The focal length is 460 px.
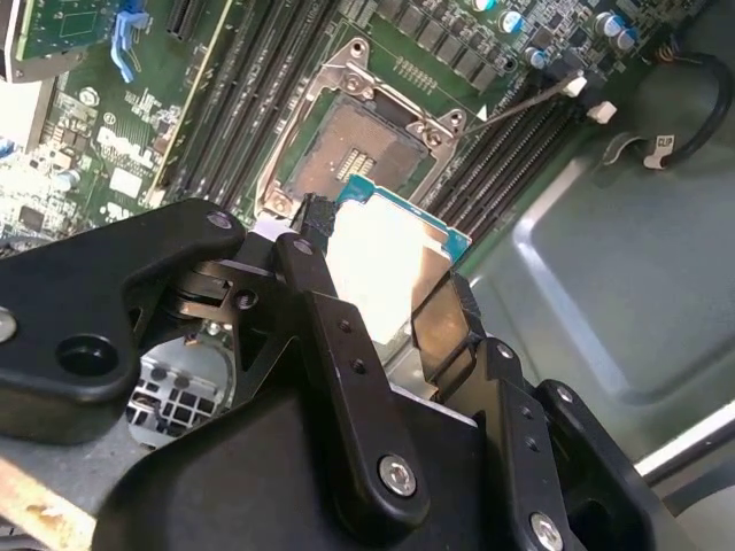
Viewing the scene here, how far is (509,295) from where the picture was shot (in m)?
0.231

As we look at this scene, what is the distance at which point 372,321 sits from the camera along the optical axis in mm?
157

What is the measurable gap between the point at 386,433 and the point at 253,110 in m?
0.182

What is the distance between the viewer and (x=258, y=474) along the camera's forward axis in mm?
60

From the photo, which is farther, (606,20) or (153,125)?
(153,125)

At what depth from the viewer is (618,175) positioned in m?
0.206

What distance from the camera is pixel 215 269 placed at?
0.097m

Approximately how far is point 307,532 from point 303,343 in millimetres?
35

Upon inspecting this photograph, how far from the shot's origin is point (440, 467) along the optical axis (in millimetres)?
78

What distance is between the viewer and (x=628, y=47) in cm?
19.7

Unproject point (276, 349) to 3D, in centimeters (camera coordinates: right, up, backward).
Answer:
(-1.9, -1.6, -9.5)

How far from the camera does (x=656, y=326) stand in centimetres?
15.7

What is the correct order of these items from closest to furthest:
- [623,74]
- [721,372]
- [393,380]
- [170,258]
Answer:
[170,258], [721,372], [623,74], [393,380]

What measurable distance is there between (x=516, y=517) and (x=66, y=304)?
0.073 meters

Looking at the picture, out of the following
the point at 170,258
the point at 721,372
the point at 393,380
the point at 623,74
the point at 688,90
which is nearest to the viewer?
the point at 170,258

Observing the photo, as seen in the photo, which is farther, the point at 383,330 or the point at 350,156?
the point at 350,156

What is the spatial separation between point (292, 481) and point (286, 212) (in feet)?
0.614

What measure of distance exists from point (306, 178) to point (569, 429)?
0.554 ft

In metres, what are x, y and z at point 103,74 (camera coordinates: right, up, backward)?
(-0.118, 0.090, -0.202)

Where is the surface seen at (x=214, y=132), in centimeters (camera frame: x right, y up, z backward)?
(-7.2, 6.7, -21.4)

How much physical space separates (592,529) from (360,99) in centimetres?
18.4

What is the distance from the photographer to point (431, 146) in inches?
8.74
